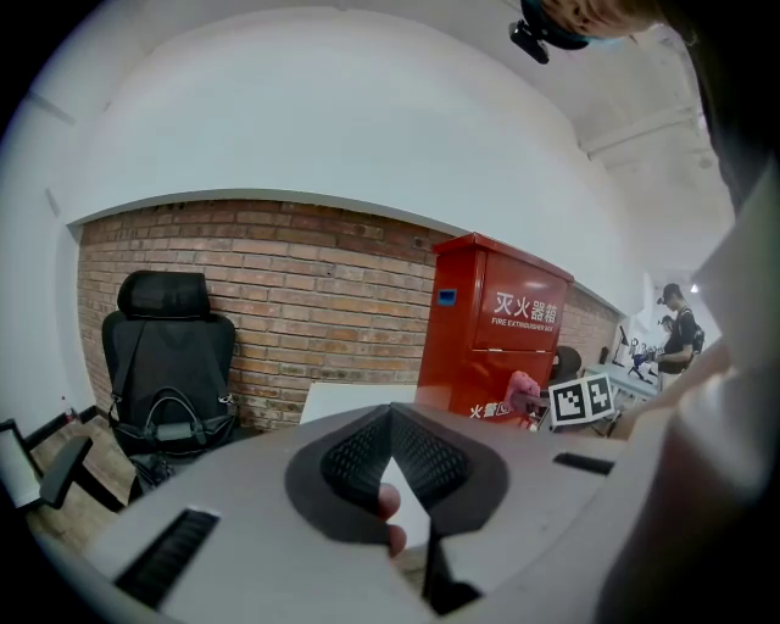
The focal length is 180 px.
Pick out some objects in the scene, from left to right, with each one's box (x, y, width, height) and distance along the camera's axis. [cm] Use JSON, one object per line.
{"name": "red fire extinguisher box", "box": [416, 233, 157, 189], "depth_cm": 34.3}
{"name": "pink plush toy", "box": [503, 370, 37, 43], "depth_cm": 31.5}

